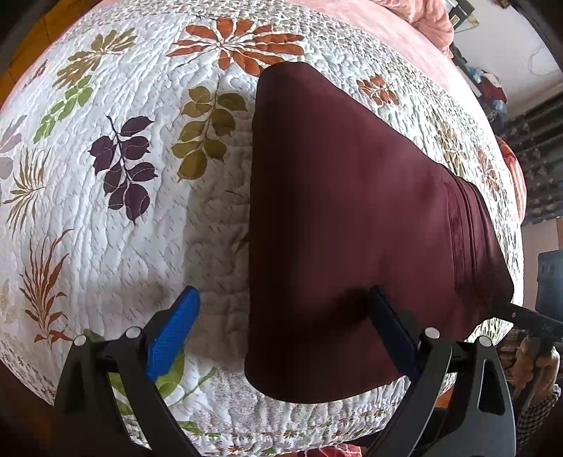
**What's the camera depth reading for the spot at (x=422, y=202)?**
0.130m

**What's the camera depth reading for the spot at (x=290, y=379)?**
0.089m

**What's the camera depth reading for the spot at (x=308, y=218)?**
0.105m

